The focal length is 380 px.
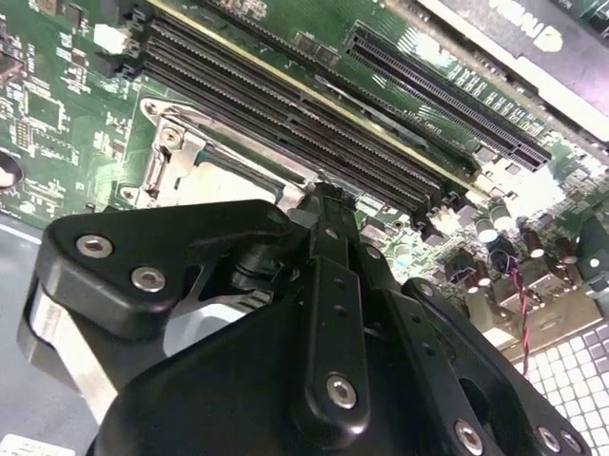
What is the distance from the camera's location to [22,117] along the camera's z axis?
17.4 centimetres

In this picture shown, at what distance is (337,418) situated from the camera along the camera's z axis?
5.8 centimetres

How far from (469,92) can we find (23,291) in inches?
9.48

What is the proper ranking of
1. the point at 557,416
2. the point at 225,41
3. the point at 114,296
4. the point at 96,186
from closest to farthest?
the point at 114,296 < the point at 557,416 < the point at 225,41 < the point at 96,186

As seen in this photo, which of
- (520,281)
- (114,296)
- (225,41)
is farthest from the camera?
(520,281)

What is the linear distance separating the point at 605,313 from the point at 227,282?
16.4 centimetres

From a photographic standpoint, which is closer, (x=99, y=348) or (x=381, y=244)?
(x=99, y=348)

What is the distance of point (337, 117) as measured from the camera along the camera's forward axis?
0.152m

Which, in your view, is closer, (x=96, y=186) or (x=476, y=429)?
(x=476, y=429)

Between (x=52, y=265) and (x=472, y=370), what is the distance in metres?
0.097

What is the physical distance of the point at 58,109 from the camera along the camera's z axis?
0.169 m

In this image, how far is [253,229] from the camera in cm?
10.1

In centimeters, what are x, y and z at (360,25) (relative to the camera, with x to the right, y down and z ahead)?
(2.0, -6.9, 12.9)

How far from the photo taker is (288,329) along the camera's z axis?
0.260ft

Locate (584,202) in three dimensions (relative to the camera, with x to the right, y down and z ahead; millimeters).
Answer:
(125, -10, 165)

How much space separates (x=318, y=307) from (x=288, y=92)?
0.318 feet

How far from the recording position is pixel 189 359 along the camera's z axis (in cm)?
6.3

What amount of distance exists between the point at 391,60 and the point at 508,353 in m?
0.161

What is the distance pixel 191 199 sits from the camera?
184 mm

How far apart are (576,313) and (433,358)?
0.135m

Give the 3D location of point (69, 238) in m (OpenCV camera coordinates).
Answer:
(-0.042, 0.002, 0.068)

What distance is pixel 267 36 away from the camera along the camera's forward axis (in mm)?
136
